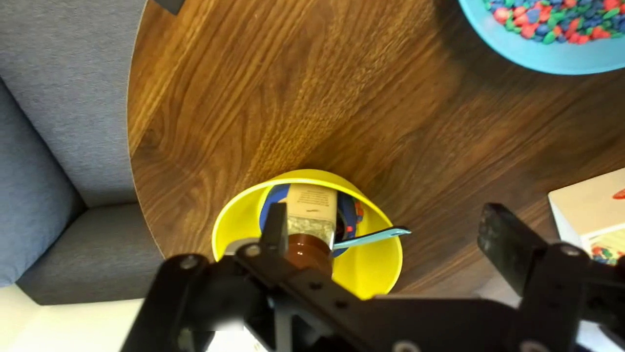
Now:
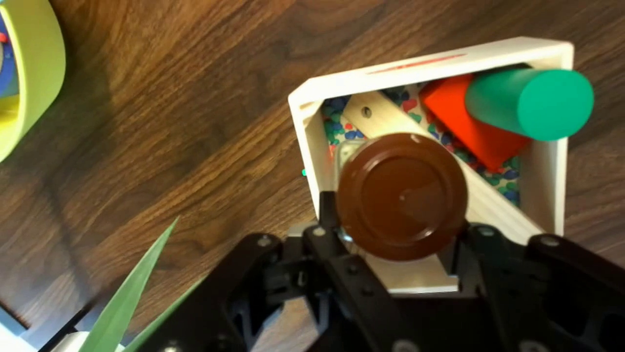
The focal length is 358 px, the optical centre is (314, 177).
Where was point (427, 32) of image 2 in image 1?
out of view
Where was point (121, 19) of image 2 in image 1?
[407, 177]
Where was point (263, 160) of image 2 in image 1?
hidden
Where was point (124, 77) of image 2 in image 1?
[404, 210]
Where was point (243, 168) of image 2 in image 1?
hidden
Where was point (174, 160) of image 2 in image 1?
[438, 251]
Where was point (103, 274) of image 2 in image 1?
hidden
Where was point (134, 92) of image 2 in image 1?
[411, 217]
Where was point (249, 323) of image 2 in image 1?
on the gripper
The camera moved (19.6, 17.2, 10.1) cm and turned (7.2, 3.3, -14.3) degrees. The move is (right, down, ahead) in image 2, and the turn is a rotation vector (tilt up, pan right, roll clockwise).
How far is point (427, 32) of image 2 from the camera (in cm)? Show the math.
Match in image 1: out of view, so can't triangulate
Estimated depth ≈ 21.9 cm
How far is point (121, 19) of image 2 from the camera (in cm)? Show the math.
Match in image 1: (407, 177)
Lens distortion: small
With the camera's turn undone = (407, 177) rotated by (-7.2, -3.3, 14.3) degrees = (378, 242)
Parallax in x = 378 - 121 = 257 px
Pixels from centre = 378 - 314 = 64 px
Depth = (focal length × move right - pixels from centre × move ahead) / parallax = (358 × 19.6 - 64 × 10.1) / 257 = (7016.8 - 646.4) / 257 = 6370.4 / 257 = 24.8 cm
